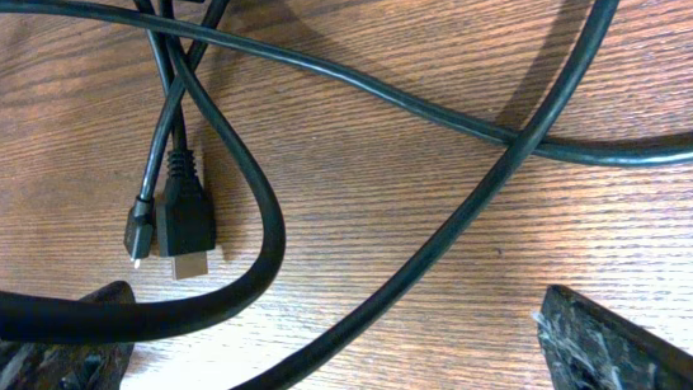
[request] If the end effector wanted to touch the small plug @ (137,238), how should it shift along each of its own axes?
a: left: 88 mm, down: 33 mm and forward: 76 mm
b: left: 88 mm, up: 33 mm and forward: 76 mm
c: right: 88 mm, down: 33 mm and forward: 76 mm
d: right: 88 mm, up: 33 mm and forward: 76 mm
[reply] a: left: 88 mm, down: 33 mm and forward: 76 mm
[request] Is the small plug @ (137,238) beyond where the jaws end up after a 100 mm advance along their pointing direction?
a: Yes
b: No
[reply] b: No
